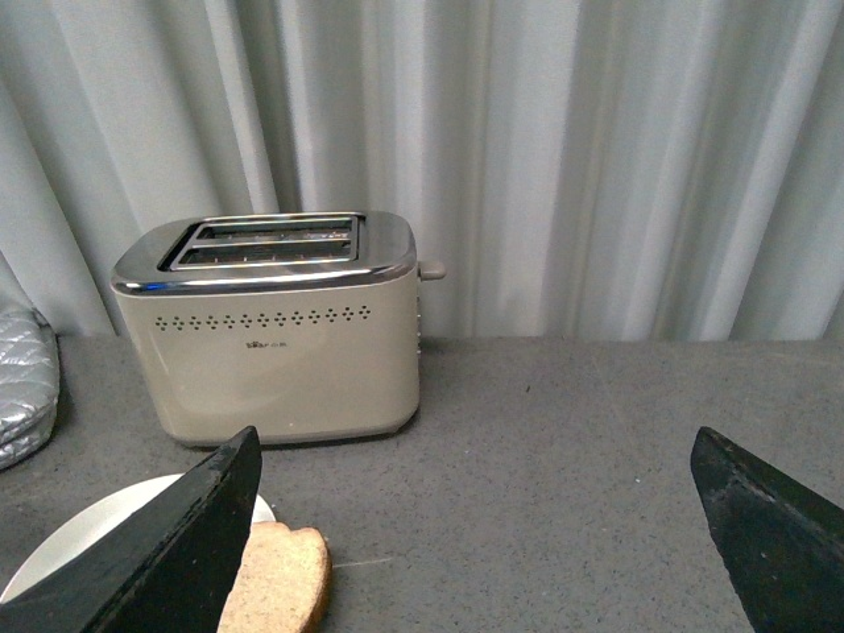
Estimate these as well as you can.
The side offset from the fingertips to the light brown wholewheat bread slice works out to 10.1 cm to the left.
The fingertips would come level with the light brown wholewheat bread slice after a forward move of 12.9 cm.
